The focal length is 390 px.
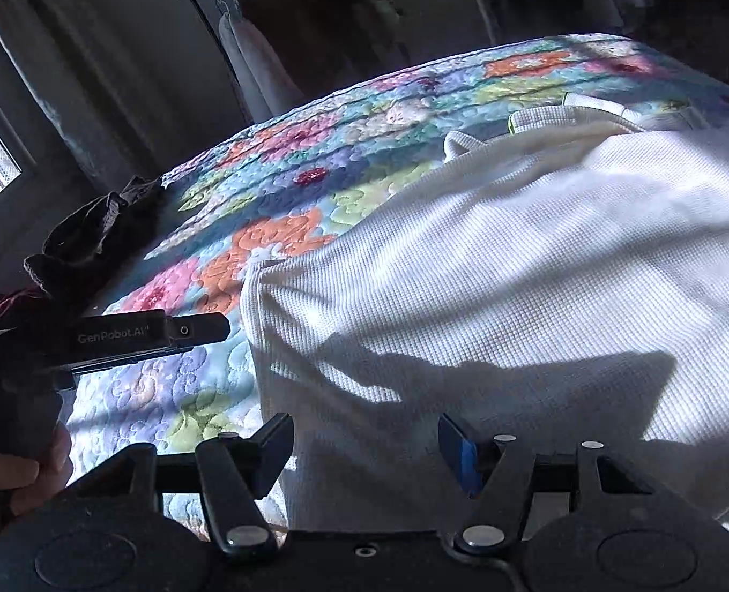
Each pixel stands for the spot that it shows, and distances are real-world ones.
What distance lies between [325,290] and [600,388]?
199 millimetres

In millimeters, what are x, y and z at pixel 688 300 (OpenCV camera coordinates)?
(169, -2, 158)

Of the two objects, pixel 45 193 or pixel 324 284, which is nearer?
pixel 324 284

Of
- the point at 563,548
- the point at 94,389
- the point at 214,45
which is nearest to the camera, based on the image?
the point at 563,548

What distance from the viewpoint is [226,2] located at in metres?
0.926

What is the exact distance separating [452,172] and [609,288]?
0.513ft

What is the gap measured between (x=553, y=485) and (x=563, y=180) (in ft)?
0.831

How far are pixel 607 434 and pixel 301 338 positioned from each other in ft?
0.632

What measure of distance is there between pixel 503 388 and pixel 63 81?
1.542m

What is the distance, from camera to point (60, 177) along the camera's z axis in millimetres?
1100

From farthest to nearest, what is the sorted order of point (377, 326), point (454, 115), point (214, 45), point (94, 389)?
point (214, 45) > point (454, 115) > point (94, 389) > point (377, 326)

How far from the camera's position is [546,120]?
27.4cm

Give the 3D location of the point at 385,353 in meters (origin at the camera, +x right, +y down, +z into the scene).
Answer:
(0.012, 0.032, 0.224)

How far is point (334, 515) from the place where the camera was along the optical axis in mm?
168

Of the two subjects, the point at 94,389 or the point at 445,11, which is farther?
the point at 445,11

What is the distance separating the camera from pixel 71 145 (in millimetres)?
1045

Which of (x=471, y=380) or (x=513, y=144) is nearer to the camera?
(x=471, y=380)

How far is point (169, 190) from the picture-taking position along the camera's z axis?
806mm

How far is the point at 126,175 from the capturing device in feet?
3.903

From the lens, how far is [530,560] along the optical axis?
0.151 feet

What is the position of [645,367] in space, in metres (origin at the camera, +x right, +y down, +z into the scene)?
(0.129, 0.030, 0.149)

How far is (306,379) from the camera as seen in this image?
233 millimetres

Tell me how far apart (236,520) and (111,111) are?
5.002 ft
